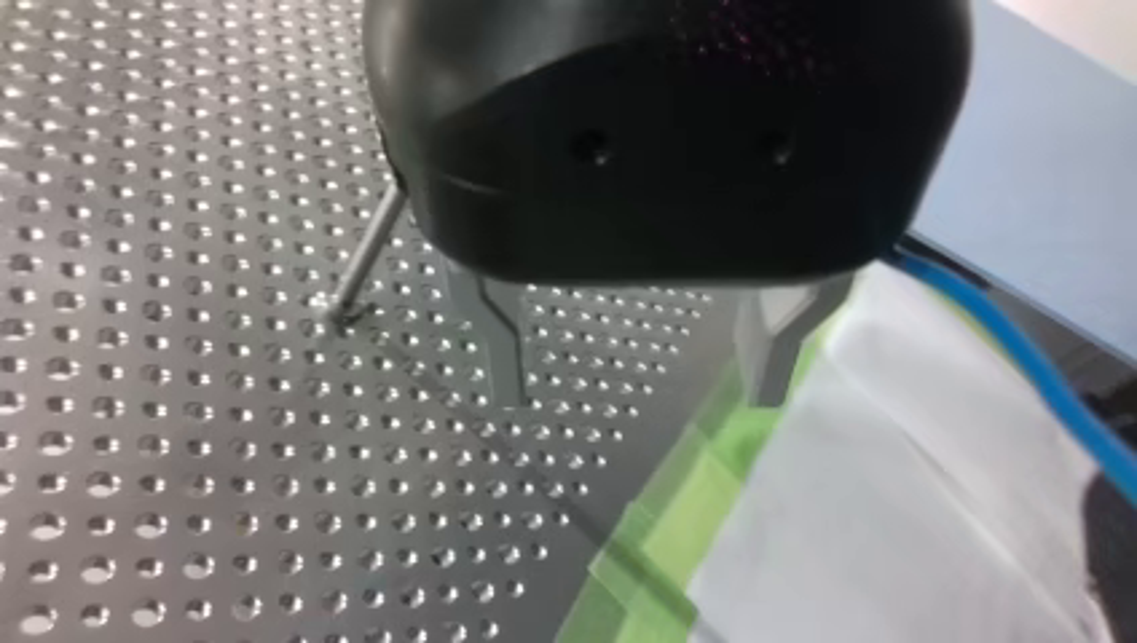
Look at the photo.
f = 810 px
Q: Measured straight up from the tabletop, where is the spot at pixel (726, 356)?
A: approx. 0 millimetres
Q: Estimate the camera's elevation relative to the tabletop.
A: approx. 276 millimetres
